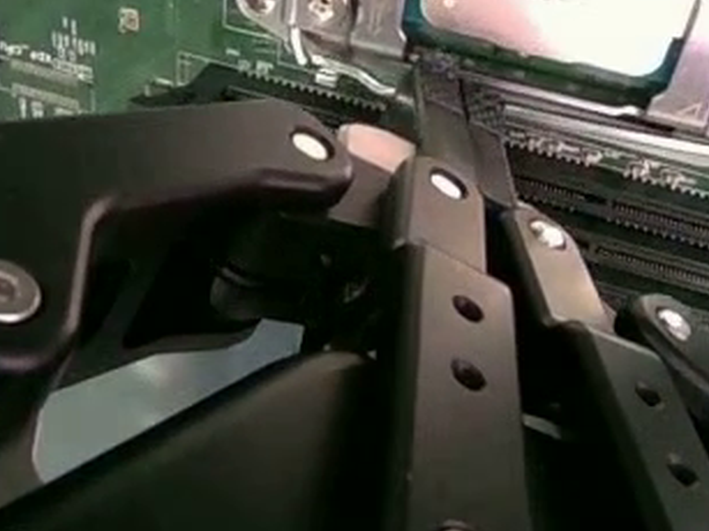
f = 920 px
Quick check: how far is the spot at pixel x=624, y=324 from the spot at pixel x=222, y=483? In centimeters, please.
6.6 cm
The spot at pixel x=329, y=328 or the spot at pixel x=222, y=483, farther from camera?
the spot at pixel x=329, y=328
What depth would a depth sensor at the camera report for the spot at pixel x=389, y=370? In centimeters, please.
8.3 cm
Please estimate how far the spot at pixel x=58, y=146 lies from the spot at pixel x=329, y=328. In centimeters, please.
3.9 cm
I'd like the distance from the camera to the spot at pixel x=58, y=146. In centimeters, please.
8.9 cm
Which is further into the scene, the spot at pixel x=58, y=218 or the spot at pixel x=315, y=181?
the spot at pixel x=315, y=181
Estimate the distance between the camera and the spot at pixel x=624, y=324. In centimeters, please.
11.9 cm
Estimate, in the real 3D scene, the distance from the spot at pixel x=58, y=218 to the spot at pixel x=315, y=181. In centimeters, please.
3.3 cm
